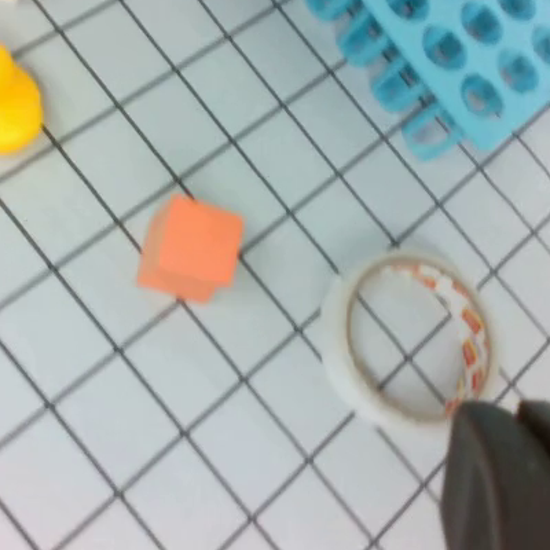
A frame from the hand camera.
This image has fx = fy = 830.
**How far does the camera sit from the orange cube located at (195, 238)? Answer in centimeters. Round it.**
37 centimeters

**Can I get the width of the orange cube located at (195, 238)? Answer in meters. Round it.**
0.04 meters

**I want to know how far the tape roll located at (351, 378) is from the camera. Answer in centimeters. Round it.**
40 centimeters

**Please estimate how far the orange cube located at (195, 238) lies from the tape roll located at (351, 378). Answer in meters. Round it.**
0.10 meters

